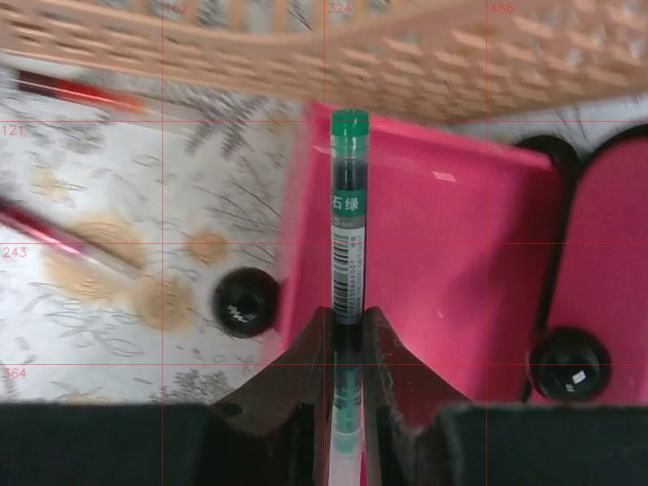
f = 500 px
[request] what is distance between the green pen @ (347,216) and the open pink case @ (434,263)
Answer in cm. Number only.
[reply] 13.9
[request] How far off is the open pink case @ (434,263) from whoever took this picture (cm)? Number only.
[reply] 25.4
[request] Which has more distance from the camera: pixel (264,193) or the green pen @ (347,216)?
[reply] pixel (264,193)
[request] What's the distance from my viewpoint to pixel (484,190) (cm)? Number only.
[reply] 25.3
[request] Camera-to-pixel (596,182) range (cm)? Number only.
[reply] 19.7
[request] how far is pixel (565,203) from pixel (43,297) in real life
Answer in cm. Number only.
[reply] 25.3
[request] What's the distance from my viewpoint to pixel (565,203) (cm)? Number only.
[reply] 21.2
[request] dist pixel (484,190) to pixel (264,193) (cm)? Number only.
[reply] 12.3
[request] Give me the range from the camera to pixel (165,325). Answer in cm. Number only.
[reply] 27.6
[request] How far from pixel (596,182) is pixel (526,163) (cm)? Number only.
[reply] 3.7
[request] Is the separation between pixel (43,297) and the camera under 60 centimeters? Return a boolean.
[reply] true
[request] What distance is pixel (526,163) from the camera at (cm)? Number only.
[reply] 22.8
